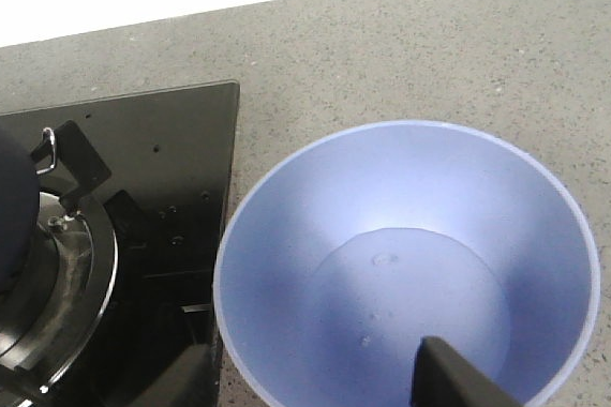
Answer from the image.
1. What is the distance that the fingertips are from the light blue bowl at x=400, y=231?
Roughly 0.178m
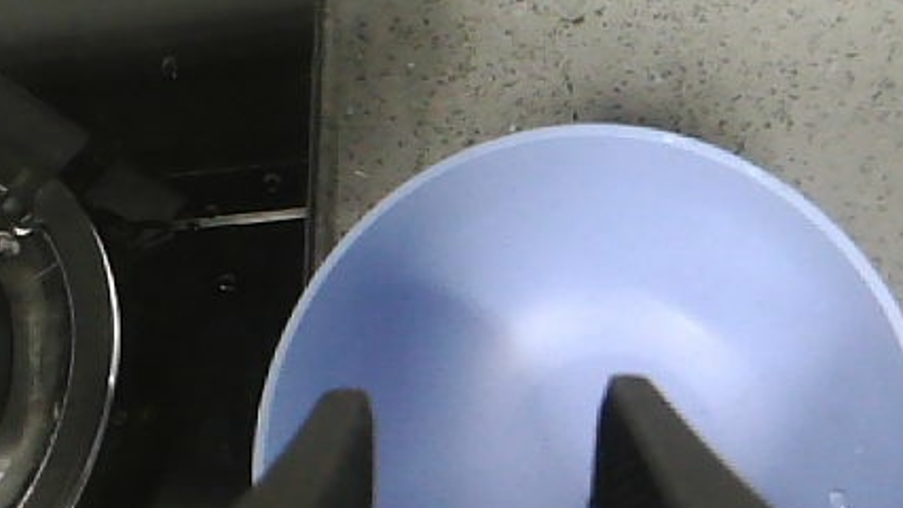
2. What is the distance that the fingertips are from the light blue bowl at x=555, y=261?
Roughly 0.173m
